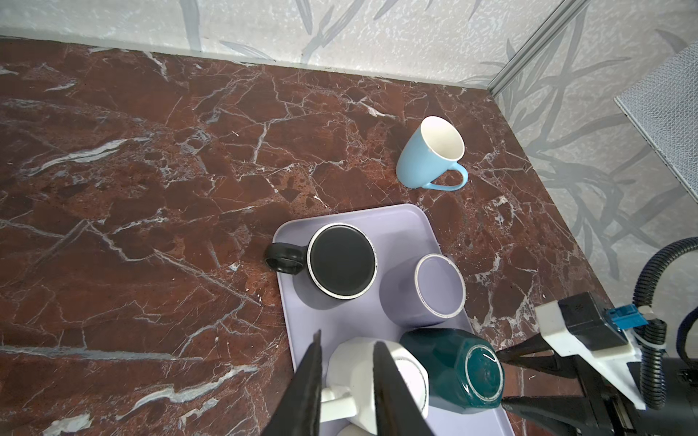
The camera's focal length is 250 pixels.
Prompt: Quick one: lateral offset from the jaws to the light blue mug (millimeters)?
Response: Right 116 millimetres

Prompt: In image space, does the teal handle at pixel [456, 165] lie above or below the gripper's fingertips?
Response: Above

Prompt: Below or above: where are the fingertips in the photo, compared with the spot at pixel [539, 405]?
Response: Above

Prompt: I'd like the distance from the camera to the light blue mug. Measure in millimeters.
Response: Approximately 403 millimetres

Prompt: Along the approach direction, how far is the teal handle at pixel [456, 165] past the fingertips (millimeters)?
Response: Approximately 324 millimetres

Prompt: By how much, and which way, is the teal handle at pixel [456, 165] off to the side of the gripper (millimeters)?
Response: Right 176 millimetres

